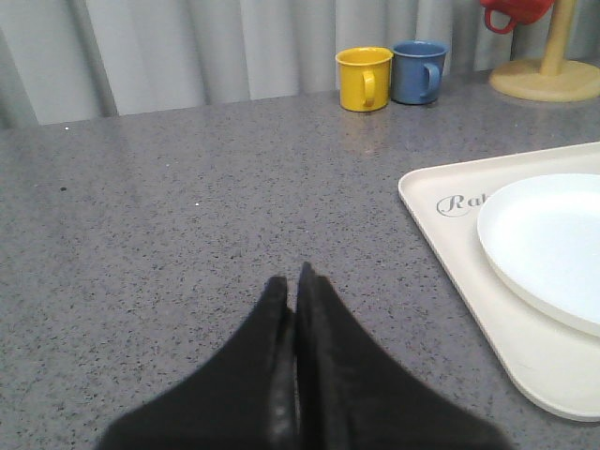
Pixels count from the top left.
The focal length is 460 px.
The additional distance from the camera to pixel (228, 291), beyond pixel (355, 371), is 282 millimetres.
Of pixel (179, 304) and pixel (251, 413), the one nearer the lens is pixel (251, 413).
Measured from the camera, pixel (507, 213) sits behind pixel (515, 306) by 75 millimetres.
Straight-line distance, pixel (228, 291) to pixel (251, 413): 302 millimetres.
